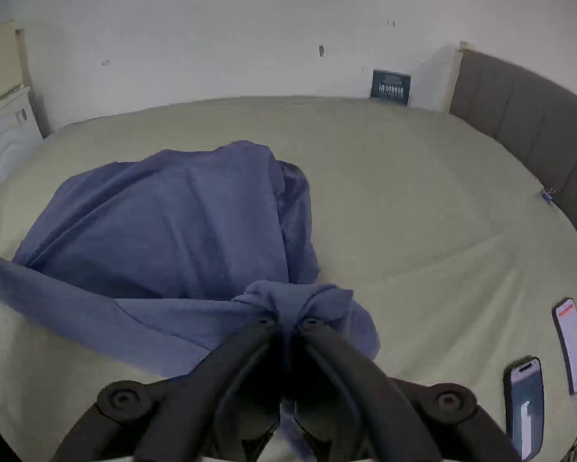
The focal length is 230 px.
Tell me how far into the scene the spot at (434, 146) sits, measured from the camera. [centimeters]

Around 46.5 cm.

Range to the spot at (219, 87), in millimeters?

Around 783 mm.

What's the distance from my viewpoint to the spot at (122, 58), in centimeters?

Around 62.6 cm.

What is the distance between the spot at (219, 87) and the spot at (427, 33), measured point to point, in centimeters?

Around 90.8 cm.

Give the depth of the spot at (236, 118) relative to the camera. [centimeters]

Around 58.5 cm.

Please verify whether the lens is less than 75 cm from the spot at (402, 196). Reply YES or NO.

YES.

